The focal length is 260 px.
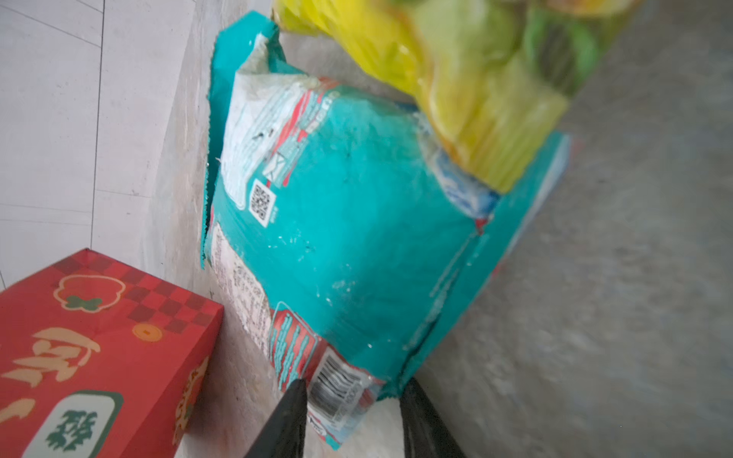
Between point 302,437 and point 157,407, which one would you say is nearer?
point 302,437

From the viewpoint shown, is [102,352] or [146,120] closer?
[102,352]

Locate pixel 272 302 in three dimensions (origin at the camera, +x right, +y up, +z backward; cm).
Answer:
(-3.1, -2.1, -9.5)

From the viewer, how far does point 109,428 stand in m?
0.135

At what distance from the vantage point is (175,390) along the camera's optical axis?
0.576ft

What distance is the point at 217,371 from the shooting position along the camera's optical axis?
231 mm

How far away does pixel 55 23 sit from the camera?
0.898 ft

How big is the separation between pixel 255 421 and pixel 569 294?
198 millimetres

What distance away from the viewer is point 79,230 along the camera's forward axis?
0.486 meters

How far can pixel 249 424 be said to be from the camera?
18.6 cm

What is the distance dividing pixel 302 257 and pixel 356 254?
2.1 centimetres

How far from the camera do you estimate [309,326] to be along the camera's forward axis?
0.281 feet

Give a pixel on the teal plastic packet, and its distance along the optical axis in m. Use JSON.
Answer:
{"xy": [356, 237], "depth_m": 0.071}

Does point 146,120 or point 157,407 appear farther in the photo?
point 146,120

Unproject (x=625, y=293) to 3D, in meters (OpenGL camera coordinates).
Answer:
(0.061, -0.011, -0.057)

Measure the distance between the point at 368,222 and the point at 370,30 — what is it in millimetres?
44

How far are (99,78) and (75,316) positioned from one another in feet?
1.043

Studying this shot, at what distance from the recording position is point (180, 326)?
0.634ft

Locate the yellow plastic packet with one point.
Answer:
(475,79)
